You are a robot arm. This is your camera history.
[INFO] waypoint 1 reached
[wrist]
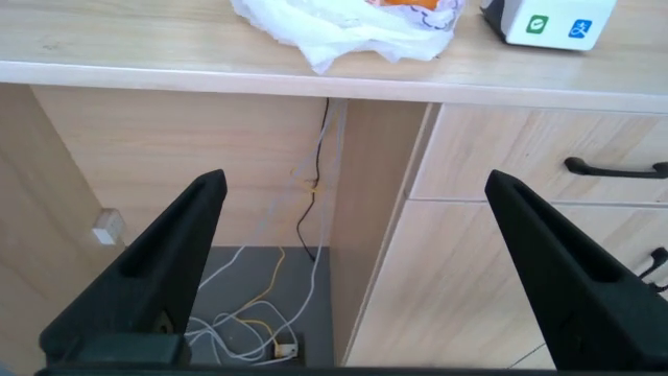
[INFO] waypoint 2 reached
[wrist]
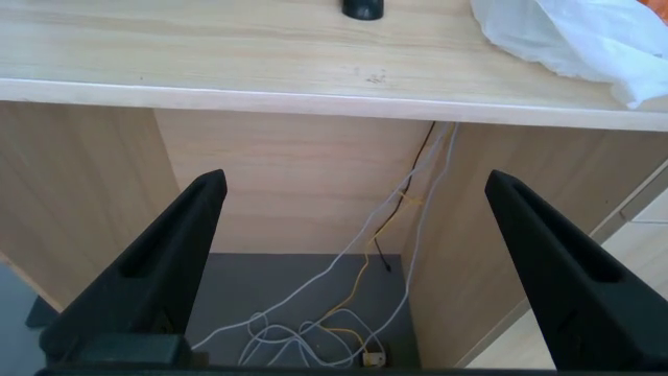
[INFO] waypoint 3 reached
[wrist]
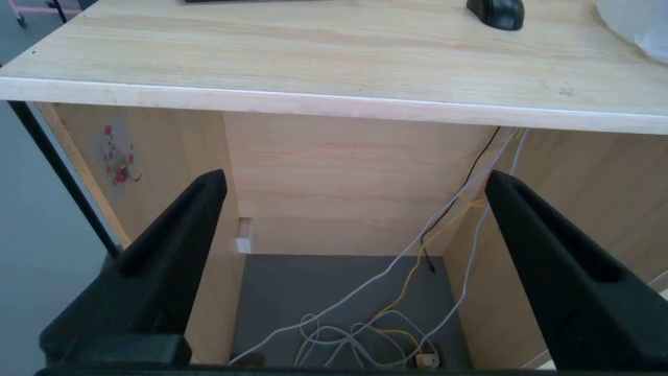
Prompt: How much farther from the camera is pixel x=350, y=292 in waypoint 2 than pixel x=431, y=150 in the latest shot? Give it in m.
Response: 0.250 meters.

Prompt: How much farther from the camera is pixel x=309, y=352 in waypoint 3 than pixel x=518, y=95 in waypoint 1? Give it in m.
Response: 0.753 meters.

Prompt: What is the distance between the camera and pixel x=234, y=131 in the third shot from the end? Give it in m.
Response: 0.900 meters.

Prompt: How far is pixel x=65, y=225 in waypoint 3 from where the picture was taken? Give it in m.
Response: 1.270 meters.

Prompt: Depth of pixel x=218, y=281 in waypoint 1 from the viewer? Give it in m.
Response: 1.171 meters.

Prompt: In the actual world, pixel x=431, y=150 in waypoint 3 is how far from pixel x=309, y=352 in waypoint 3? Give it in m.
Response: 0.704 meters.

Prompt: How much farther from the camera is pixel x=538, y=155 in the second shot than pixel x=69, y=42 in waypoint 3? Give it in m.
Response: 0.281 meters.

